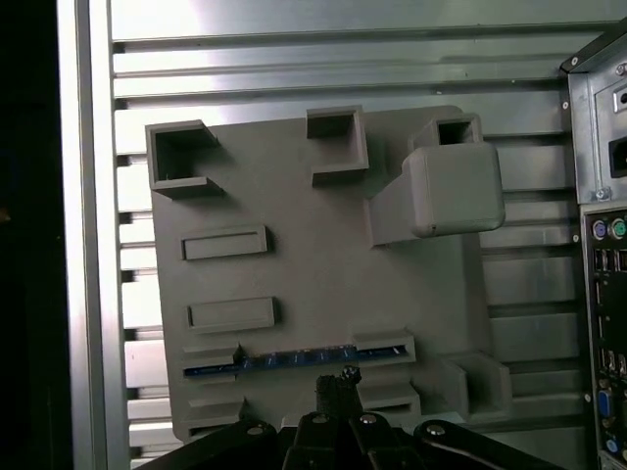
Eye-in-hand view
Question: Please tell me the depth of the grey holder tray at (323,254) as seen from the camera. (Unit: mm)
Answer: I'd estimate 259 mm.

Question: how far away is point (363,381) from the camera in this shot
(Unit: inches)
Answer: Somewhere near 10.1 in.

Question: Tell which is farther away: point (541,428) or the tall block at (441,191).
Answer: I'd go with point (541,428).

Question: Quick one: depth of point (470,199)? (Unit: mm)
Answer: Roughly 123 mm from the viewpoint.

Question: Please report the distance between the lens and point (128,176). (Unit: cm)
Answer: I'd say 26.5 cm.

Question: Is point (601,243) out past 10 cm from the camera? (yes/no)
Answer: Yes.

